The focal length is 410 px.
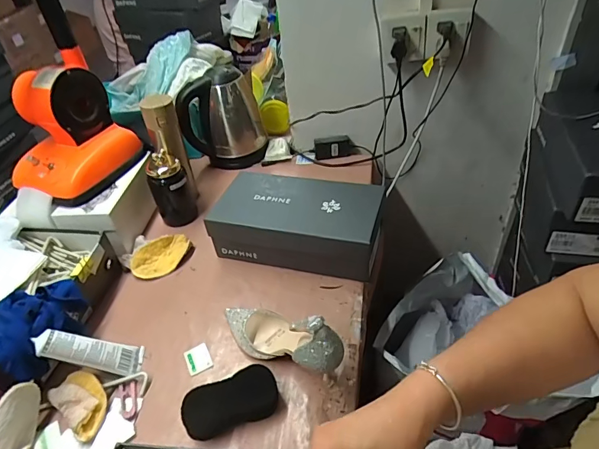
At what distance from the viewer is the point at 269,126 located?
107.7 cm

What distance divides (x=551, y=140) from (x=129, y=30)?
1153mm

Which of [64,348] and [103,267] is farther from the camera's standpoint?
[103,267]

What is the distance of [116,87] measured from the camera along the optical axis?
1.055 meters

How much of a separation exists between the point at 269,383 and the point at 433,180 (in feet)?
2.294

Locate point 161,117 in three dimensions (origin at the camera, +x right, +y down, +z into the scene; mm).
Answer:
(-266, -207, 790)

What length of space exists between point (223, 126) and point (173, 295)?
437 mm

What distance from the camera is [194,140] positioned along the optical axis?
37.06 inches

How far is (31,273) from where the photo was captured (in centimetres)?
68.6

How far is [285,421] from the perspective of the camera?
1.789 ft

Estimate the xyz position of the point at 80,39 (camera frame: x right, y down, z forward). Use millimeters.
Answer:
(-1116, -945, 2087)

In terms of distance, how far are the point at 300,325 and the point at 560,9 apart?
2.417ft

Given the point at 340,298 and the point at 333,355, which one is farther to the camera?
the point at 340,298

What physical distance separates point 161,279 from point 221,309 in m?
0.149

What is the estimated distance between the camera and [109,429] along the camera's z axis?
1.806 ft

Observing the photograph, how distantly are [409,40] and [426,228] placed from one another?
1.688ft

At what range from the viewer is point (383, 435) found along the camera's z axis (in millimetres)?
291

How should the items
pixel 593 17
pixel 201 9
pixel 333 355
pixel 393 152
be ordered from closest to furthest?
pixel 333 355, pixel 593 17, pixel 393 152, pixel 201 9

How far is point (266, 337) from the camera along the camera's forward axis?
63.6 cm

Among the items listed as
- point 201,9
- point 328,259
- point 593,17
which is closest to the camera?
point 328,259

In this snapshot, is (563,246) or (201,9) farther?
(201,9)

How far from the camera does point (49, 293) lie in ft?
2.007

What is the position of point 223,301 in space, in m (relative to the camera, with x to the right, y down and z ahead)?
(-0.130, 0.132, 0.704)
